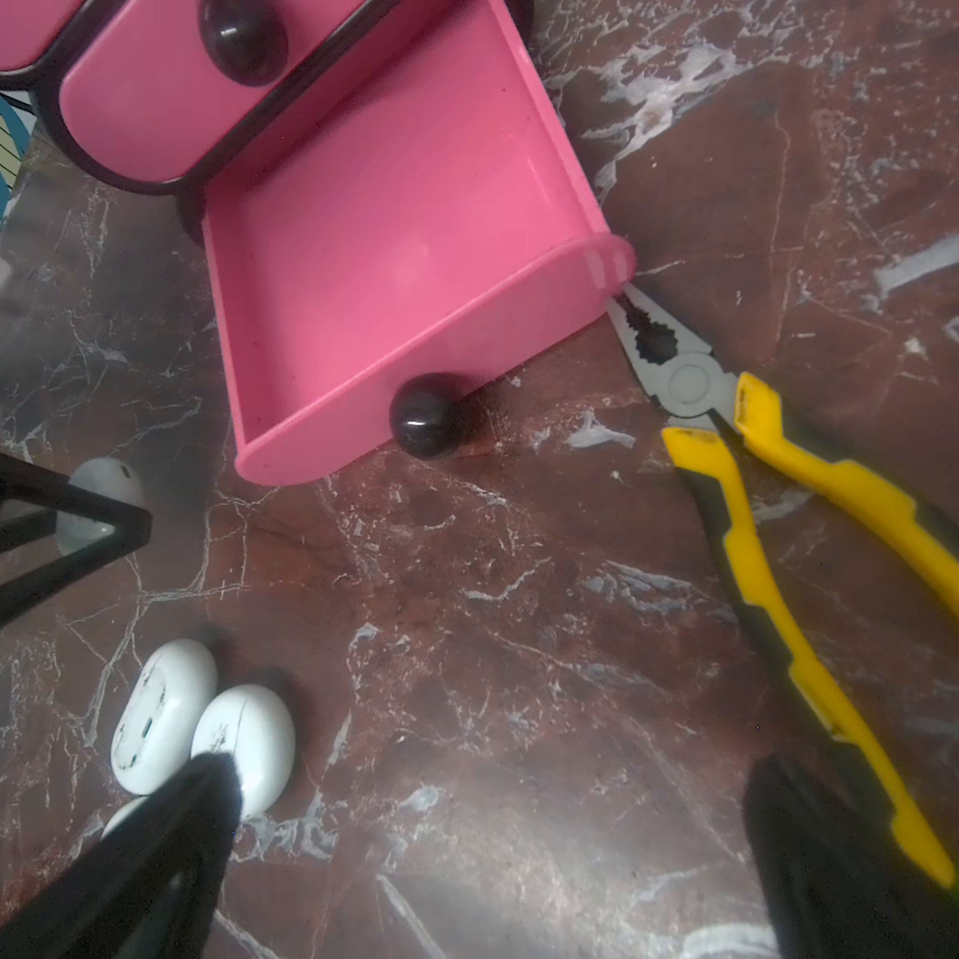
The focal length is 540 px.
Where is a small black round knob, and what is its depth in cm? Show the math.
Pixel: (241, 34)
Edges: (204, 43), (287, 43)
Span in the image = 287 - 204 = 83 px
Physical span ≈ 2.9 cm
Depth = focal length × physical span / span in the image = 540 × 2.9 / 83 = 18.9 cm
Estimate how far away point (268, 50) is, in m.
0.200
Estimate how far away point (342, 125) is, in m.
0.287
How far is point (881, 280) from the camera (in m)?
0.169
